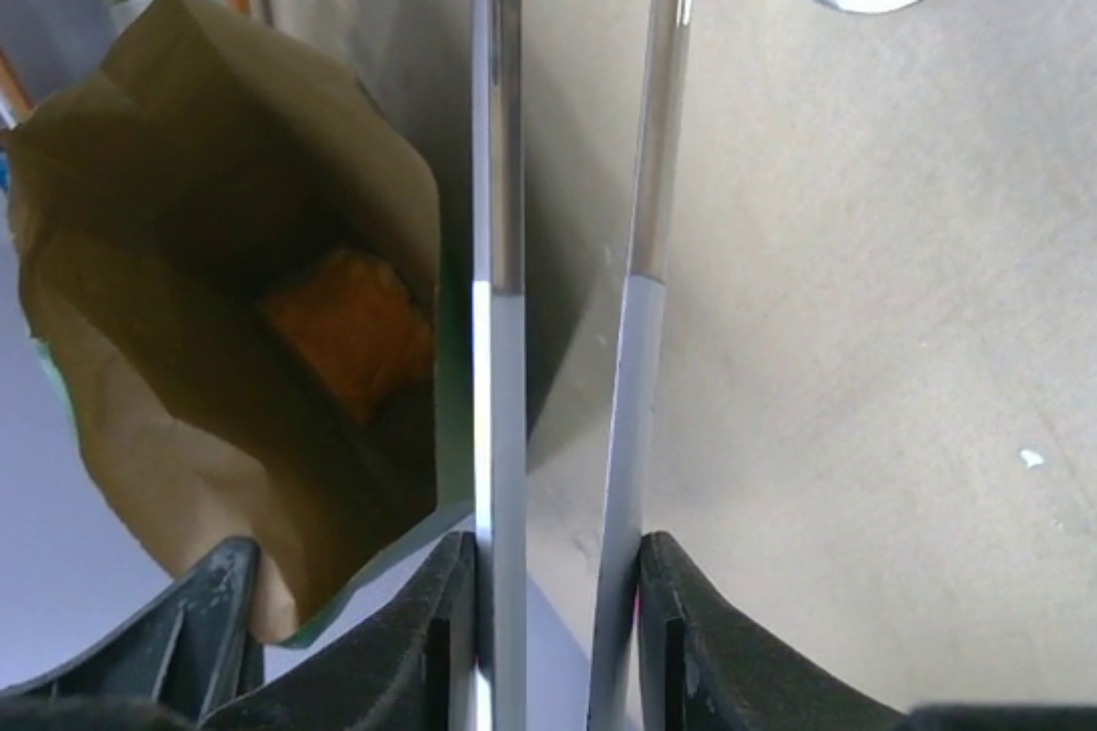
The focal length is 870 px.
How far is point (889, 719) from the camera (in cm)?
7.4
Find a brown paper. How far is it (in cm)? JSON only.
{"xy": [213, 165], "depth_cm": 40.1}
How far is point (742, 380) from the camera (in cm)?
31.9
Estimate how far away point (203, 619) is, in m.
0.329
